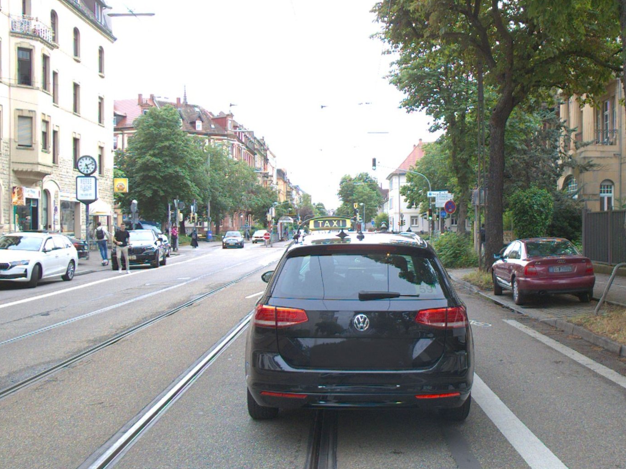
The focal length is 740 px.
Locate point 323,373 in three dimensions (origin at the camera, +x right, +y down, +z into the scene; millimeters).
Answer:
(74, 901, 4999)

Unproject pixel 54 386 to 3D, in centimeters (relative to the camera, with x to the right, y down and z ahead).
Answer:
(-253, 143, 743)

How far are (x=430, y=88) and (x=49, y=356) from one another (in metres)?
24.8

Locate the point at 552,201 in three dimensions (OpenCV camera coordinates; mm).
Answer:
(10998, -1462, 33148)

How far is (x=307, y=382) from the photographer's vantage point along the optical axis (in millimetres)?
4891

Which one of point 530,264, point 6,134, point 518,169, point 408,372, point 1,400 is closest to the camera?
point 408,372

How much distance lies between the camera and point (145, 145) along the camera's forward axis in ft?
245

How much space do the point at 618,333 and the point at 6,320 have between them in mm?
10301

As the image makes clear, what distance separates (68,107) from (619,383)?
4538 cm

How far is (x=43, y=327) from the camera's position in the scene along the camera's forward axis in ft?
40.0

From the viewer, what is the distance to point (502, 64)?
20.7 m

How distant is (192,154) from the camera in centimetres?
7615

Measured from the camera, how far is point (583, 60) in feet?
73.4

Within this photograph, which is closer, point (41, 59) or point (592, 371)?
point (592, 371)

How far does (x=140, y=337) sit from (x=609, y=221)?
18.0m

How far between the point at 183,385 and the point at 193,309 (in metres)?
7.20

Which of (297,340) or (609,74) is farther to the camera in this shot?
(609,74)

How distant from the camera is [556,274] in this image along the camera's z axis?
606 inches

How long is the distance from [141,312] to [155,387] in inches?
281

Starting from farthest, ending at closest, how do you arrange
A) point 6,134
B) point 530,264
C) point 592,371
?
1. point 6,134
2. point 530,264
3. point 592,371

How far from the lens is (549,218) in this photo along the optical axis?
110 feet

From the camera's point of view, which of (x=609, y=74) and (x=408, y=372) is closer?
(x=408, y=372)

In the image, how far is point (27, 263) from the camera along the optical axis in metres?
21.3
